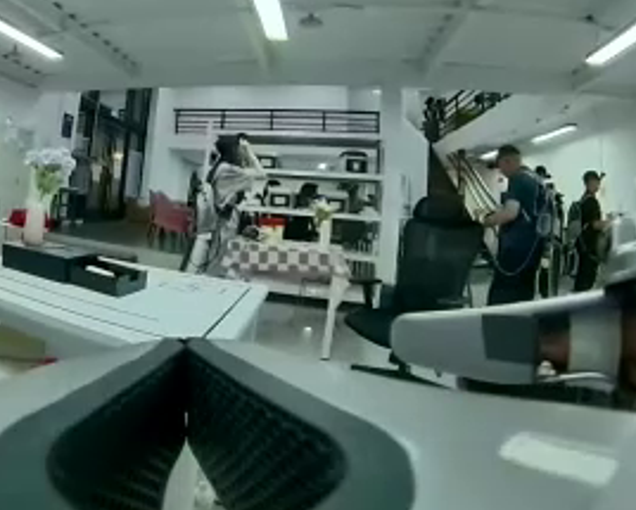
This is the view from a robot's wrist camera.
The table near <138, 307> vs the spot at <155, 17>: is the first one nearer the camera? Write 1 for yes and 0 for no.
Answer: 1
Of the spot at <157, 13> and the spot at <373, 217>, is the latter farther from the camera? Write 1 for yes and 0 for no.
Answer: 1
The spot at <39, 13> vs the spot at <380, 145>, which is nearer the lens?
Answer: The spot at <39, 13>.
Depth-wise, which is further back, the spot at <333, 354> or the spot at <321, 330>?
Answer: The spot at <321, 330>.
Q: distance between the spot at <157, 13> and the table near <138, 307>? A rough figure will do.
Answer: 3.4 m.
